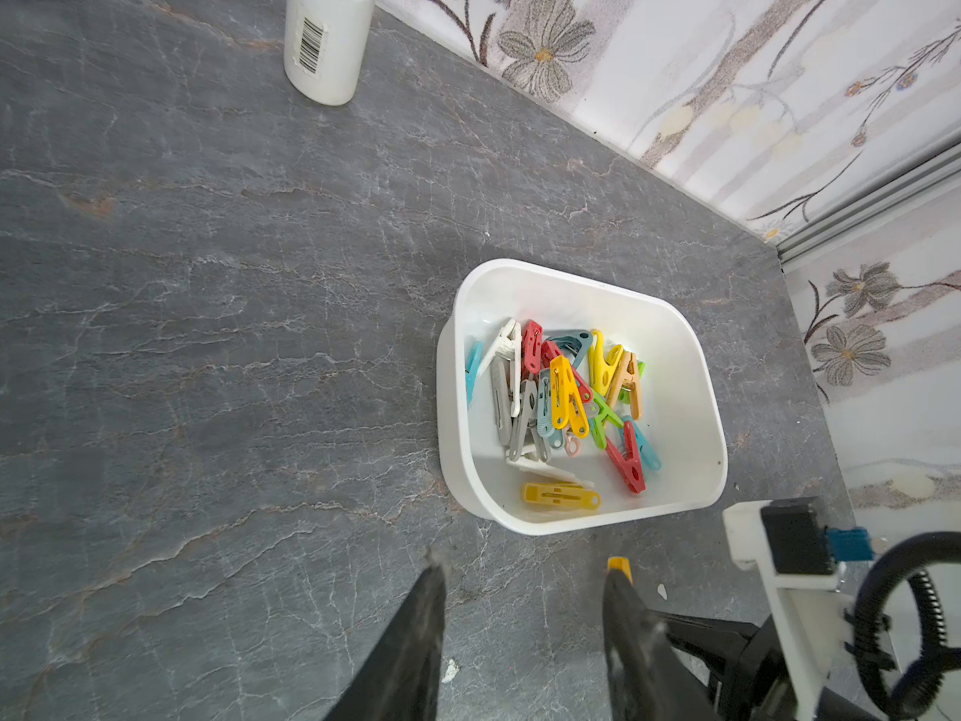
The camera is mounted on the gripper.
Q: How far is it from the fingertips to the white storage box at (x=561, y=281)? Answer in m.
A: Close to 0.228 metres.
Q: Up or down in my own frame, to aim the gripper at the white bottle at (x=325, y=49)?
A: It's up in the gripper's frame.
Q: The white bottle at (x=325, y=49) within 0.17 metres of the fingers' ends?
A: No
